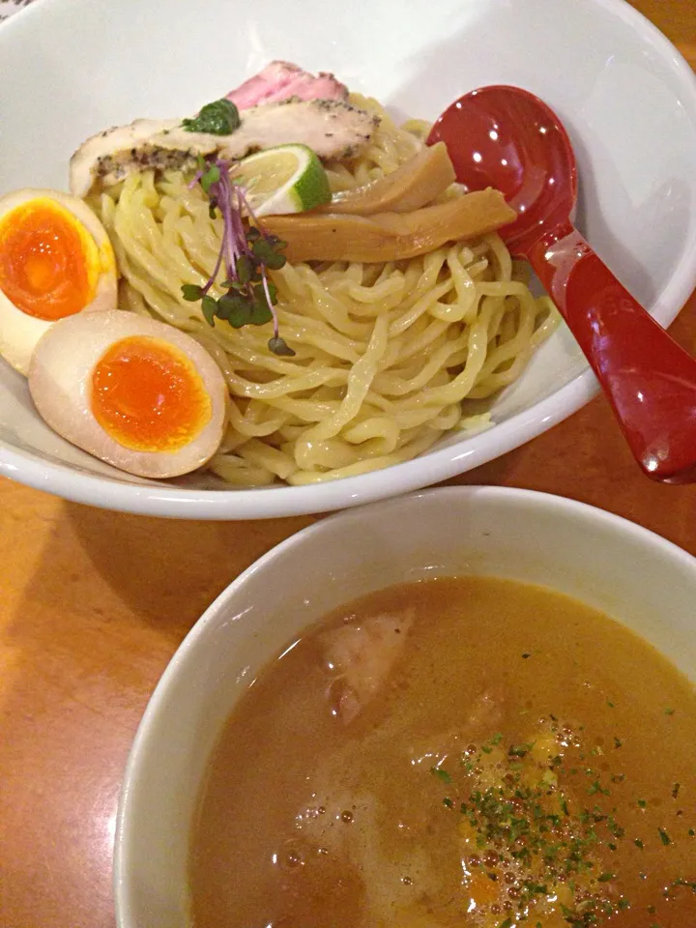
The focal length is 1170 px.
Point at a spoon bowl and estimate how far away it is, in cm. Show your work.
Pixel: (513, 156)
Opposite edges: (467, 94), (562, 221)
Size in the image = √((562 − 467)² + (221 − 94)²) = 159 px
Real size ≈ 5.4 cm
Distance = focal length × real size ÷ size in the image = 1170 × 5.4 ÷ 159 = 39.7 cm
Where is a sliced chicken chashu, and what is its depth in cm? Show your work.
Pixel: (249, 137)
Opposite edges: (70, 166), (377, 117)
Size in the image = √((377 − 70)² + (166 − 117)²) = 311 px
Real size ≈ 10.6 cm
Distance = focal length × real size ÷ size in the image = 1170 × 10.6 ÷ 311 = 39.9 cm
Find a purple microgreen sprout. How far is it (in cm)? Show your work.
Pixel: (238, 260)
Opposite edges: (217, 159), (275, 353)
Size in the image = √((275 − 217)² + (353 − 159)²) = 202 px
Real size ≈ 6.3 cm
Distance = focal length × real size ÷ size in the image = 1170 × 6.3 ÷ 202 = 36.5 cm
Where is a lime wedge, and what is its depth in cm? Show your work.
Pixel: (283, 180)
Opposite edges: (234, 178), (328, 182)
Size in the image = √((328 − 234)² + (182 − 178)²) = 94 px
Real size ≈ 3.0 cm
Distance = focal length × real size ÷ size in the image = 1170 × 3.0 ÷ 94 = 37.3 cm
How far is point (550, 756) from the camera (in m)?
0.333
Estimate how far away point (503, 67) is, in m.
0.413
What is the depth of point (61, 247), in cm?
37.5
